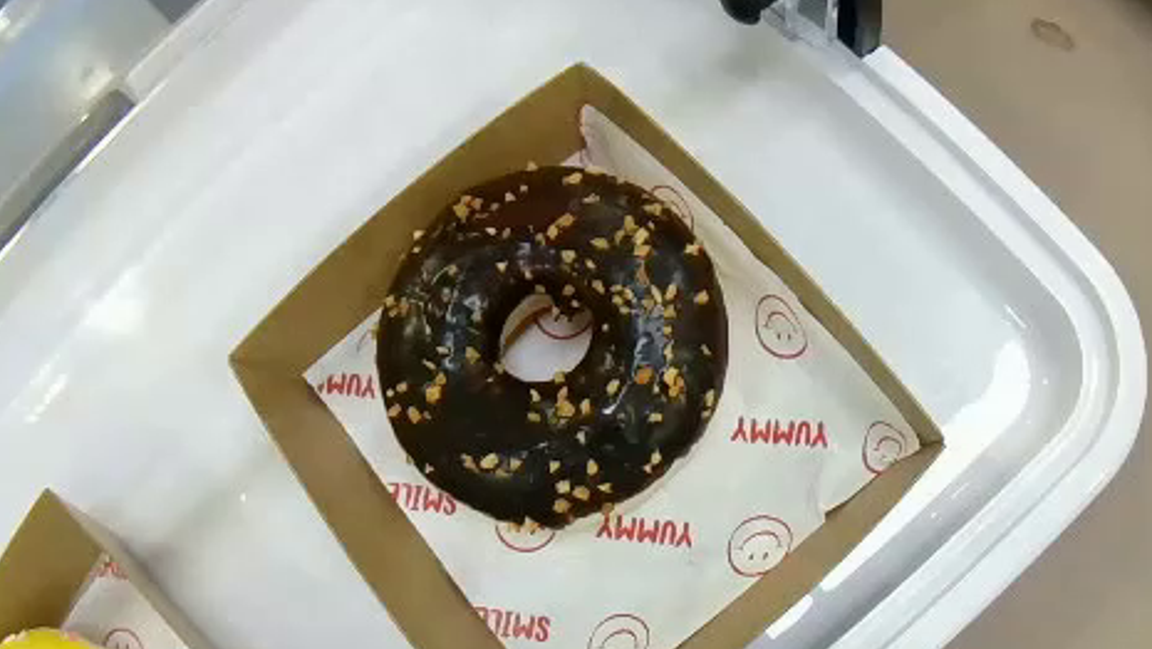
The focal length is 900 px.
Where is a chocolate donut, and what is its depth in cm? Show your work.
Pixel: (553, 449)
Opposite edges: (415, 459), (687, 228)
Size in pixels = sqrt((687 - 415)**2 + (459 - 228)**2) = 357 px
Actual size ~ 9.0 cm
Distance from the camera = focal length * actual size / size in pixels = 900 * 9.0 / 357 = 22.7 cm
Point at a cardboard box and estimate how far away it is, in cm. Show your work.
Pixel: (340, 293)
Opposite edges: (394, 201), (755, 635)
Size in pixels = sqrt((755 - 394)**2 + (635 - 201)**2) = 565 px
Actual size ~ 14.9 cm
Distance from the camera = focal length * actual size / size in pixels = 900 * 14.9 / 565 = 23.7 cm
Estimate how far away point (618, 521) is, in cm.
23.9
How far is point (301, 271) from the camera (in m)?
0.268
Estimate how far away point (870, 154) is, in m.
0.233
